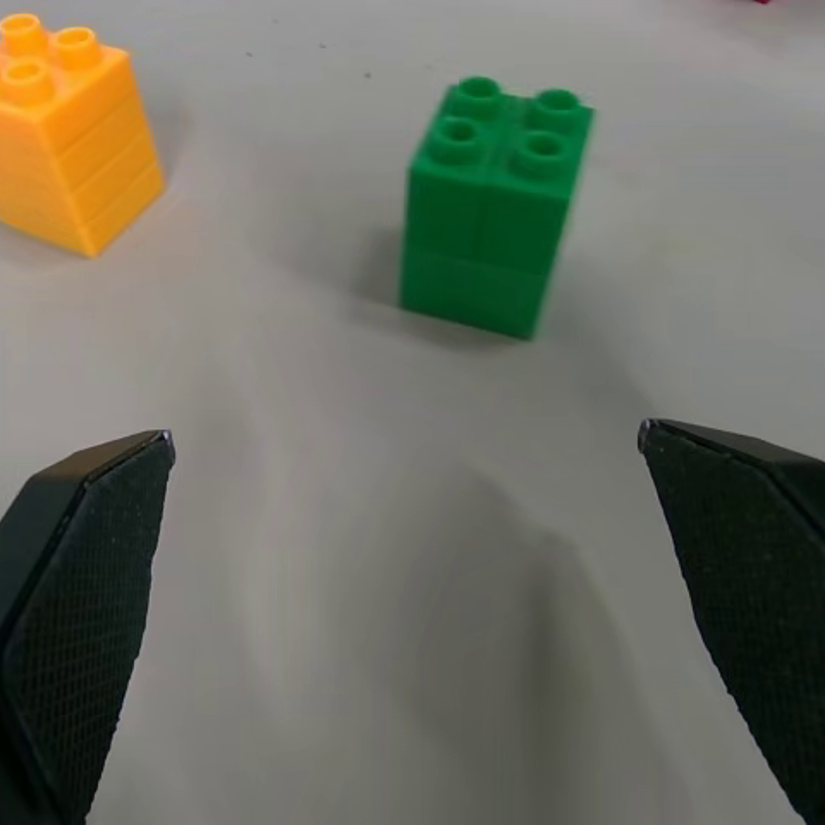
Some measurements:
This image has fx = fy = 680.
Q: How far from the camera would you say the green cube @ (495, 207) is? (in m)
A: 0.132 m.
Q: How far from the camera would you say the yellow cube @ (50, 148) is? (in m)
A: 0.151 m.
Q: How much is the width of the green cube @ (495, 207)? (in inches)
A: 1.2 in.
